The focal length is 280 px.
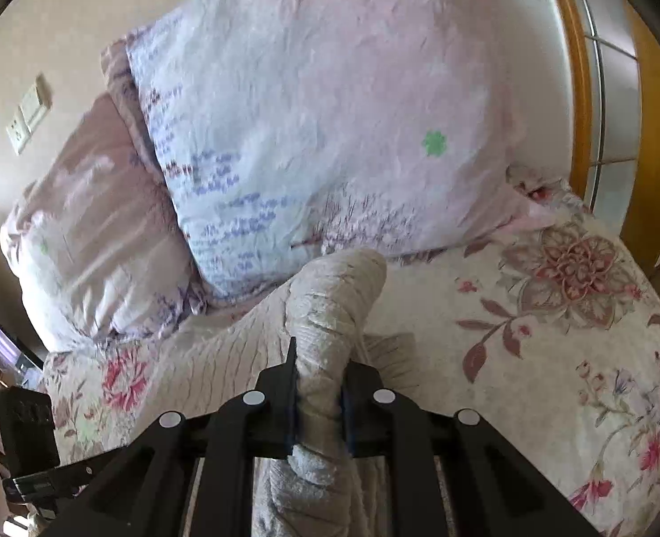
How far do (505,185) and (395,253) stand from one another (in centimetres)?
18.0

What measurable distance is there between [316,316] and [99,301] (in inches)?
15.11

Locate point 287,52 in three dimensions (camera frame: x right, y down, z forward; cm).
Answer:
(-3.5, -19.1, 18.5)

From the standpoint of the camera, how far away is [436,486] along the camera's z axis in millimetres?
43

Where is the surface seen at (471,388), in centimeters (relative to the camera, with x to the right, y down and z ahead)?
(11.4, 9.4, 18.4)

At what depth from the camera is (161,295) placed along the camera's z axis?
12.37 inches

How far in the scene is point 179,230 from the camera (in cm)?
32.4

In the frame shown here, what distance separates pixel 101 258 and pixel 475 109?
0.471 m

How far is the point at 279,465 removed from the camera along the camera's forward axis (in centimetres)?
7.6

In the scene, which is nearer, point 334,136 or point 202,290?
point 334,136

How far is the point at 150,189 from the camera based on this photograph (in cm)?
28.5

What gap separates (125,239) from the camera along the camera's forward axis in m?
0.282

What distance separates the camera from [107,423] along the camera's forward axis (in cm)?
23.2

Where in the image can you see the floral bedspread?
[565, 364]

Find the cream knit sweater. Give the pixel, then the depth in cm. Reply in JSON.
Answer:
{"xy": [329, 306], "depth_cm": 10.9}

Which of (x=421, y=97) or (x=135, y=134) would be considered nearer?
(x=421, y=97)

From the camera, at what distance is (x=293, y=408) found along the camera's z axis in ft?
0.251

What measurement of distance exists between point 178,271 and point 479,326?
0.358 metres

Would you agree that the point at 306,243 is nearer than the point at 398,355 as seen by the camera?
No
